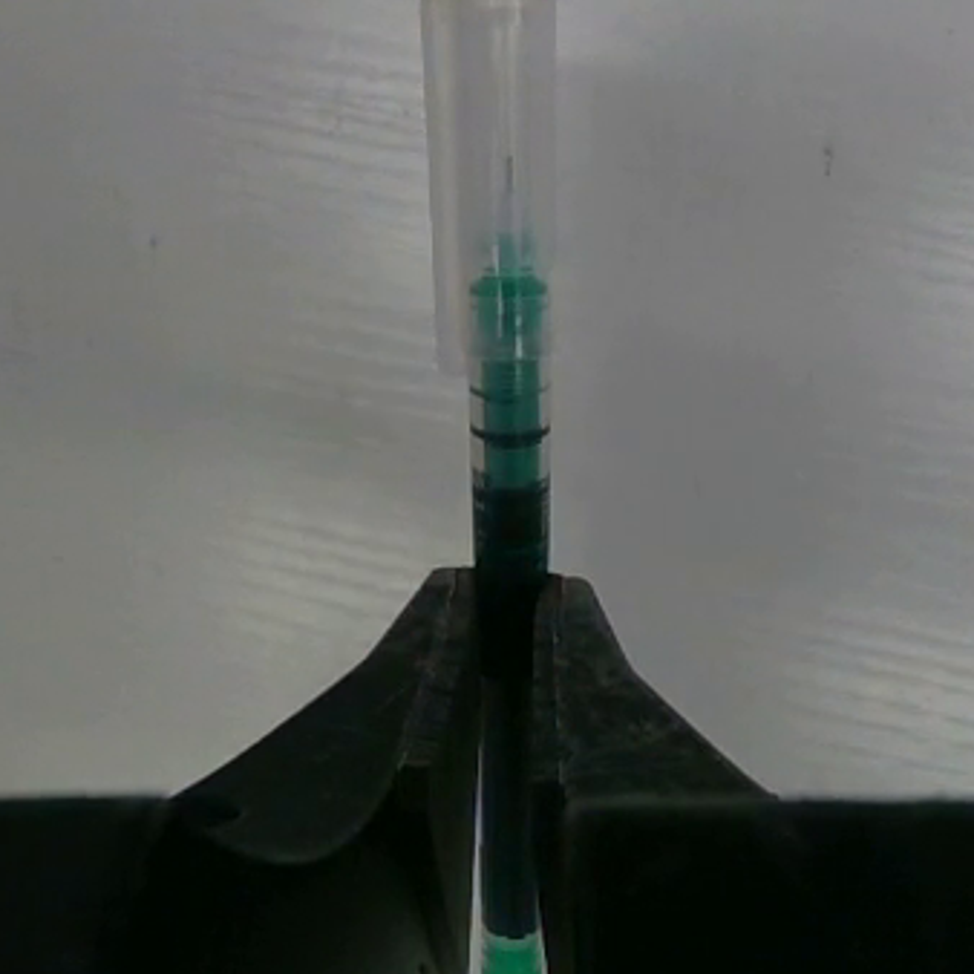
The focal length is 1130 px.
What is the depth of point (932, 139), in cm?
18.1
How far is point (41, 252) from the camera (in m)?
0.192
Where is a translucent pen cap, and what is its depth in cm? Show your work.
Position in the image: (485, 41)
Opposite edges: (430, 181), (551, 181)
Size in the image = 551 - 430 = 121 px
Physical size ≈ 2.0 cm
Depth = focal length * physical size / size in the image = 1130 * 2.0 / 121 = 18.7 cm
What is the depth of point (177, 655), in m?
0.210
